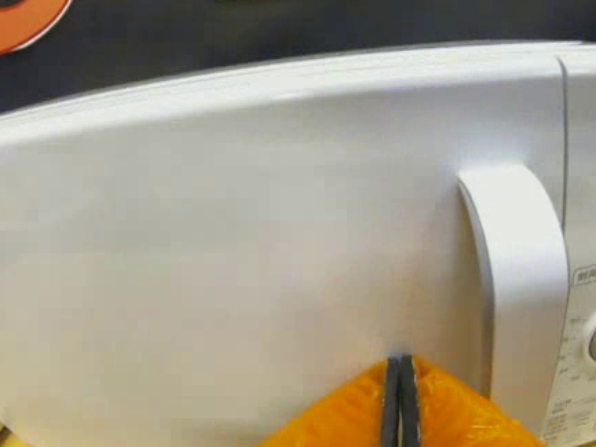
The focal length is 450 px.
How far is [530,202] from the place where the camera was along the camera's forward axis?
0.320 ft

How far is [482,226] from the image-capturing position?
98mm

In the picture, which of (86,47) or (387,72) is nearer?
(387,72)

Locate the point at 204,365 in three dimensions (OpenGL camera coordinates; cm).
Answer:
(-3.5, -5.6, -14.6)

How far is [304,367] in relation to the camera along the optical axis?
143mm

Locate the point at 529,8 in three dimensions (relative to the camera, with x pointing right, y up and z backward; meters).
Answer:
(0.267, 0.294, -0.415)

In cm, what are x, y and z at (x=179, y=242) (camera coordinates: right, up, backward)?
(-3.5, -0.7, -12.5)

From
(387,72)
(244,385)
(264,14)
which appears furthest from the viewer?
(264,14)

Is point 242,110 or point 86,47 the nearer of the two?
point 242,110

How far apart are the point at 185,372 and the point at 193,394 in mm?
14

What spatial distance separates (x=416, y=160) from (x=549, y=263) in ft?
0.15

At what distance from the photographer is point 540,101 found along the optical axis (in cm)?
9.7

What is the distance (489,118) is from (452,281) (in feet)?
0.18

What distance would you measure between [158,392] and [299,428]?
0.253ft

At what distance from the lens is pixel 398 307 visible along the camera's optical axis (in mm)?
129

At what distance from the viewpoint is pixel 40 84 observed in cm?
49.8

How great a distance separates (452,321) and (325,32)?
43.9 cm

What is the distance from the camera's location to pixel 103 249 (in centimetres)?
12.9

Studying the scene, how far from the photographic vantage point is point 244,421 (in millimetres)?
160

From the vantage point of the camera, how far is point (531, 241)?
0.09 m

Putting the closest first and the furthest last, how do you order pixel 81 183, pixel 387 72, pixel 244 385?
pixel 387 72, pixel 81 183, pixel 244 385

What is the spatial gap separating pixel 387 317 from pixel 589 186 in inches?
2.99

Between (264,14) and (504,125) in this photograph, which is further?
(264,14)
